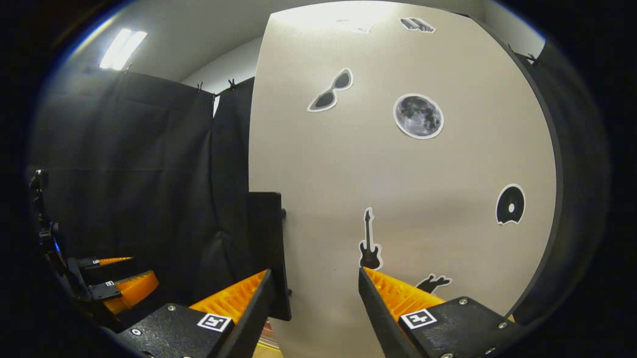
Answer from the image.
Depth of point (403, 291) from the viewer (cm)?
9.3
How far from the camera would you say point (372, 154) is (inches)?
6.0
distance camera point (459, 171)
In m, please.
0.125
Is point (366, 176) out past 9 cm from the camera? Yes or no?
Yes.
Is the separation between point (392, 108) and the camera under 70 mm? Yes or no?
No.
